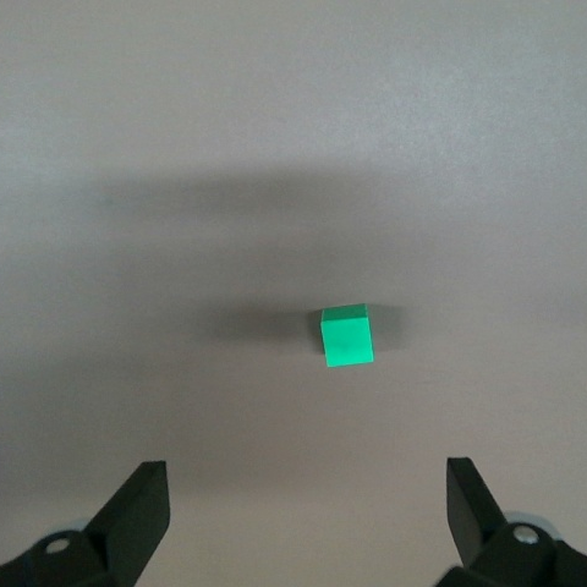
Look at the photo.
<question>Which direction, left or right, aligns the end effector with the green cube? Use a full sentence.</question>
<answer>With respect to the fingers, the green cube is located on the right.</answer>
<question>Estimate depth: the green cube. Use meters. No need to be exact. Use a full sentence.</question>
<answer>Judging by eye, the green cube is 0.35 meters from the camera.</answer>
